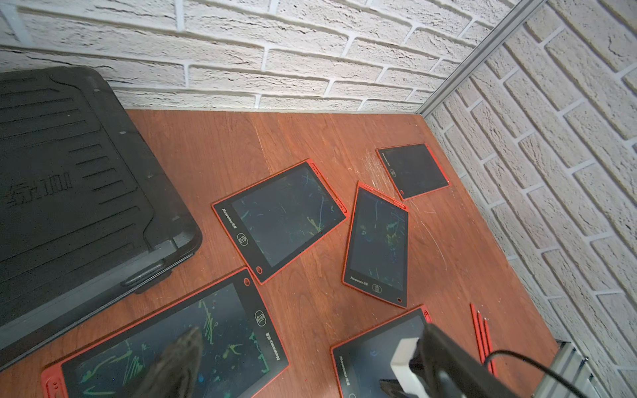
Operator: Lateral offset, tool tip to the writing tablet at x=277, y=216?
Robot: 0.065m left
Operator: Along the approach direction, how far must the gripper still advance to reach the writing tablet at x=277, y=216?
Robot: 0.281m
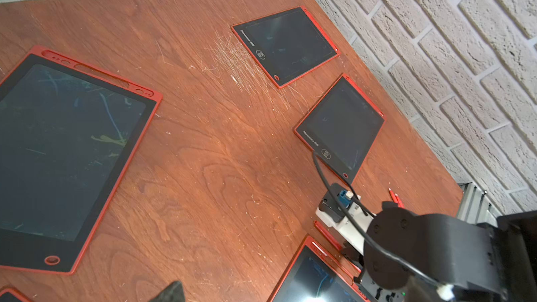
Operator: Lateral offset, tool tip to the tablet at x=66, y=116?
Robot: 0.270m left
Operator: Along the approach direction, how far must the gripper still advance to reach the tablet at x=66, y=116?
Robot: 0.193m
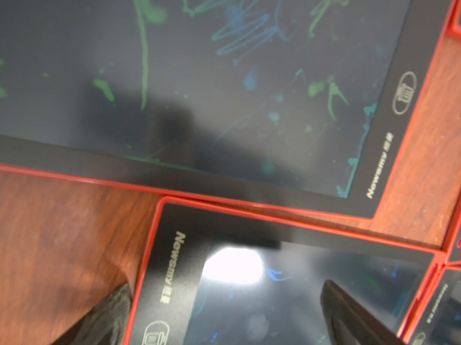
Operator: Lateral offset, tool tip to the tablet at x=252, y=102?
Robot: 0.011m right
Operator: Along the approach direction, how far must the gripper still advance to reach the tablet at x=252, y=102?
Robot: 0.028m
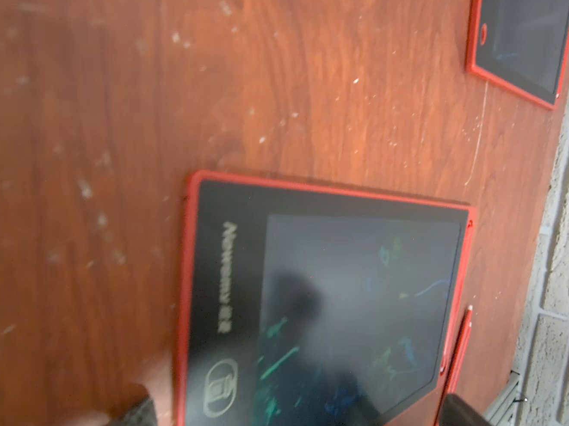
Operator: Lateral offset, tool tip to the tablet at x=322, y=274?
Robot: 0.009m right
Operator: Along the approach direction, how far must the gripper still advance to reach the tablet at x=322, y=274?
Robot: 0.048m
